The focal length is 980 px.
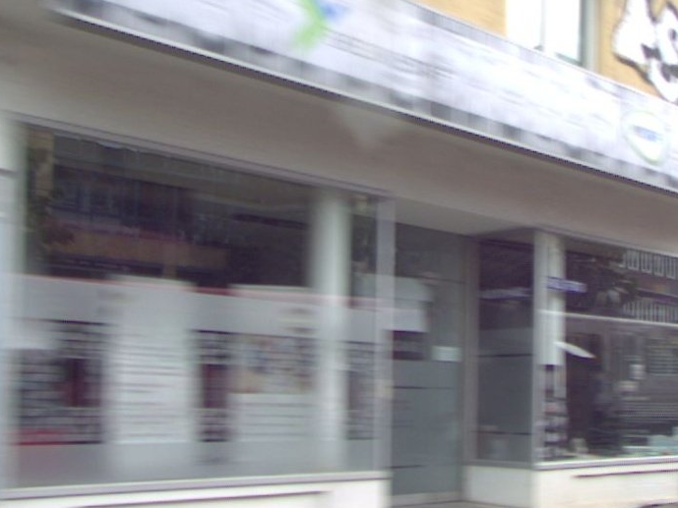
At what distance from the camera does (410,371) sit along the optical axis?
29.8 ft

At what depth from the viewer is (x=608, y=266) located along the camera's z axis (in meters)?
10.0

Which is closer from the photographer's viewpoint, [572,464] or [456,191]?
[456,191]

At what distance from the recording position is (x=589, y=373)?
11.9 meters

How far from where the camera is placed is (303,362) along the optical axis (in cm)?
779

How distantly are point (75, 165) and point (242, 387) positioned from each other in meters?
2.19

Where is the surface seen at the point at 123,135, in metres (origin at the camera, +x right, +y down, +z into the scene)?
(-1.36, -0.71, 6.29)

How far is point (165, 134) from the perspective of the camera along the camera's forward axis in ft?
21.4

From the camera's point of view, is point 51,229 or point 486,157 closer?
point 51,229

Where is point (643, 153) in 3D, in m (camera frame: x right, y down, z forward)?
(2.76, -0.86, 9.02)

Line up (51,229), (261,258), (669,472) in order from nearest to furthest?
(51,229)
(669,472)
(261,258)

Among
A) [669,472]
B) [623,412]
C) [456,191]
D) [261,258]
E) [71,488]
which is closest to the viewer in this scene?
[71,488]

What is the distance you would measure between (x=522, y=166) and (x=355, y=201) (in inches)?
66.0

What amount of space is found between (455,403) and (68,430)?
15.0 ft

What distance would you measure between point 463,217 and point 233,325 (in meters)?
3.06

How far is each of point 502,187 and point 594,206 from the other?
56.5 inches

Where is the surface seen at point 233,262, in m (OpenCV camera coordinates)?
(-1.29, 0.12, 12.05)

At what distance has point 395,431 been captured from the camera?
8.81 m

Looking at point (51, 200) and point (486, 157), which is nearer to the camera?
point (51, 200)

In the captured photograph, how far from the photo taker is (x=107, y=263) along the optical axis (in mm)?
6484

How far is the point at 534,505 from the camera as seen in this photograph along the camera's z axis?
8714 mm

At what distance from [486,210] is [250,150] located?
2.52 metres

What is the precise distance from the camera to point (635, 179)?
389 inches
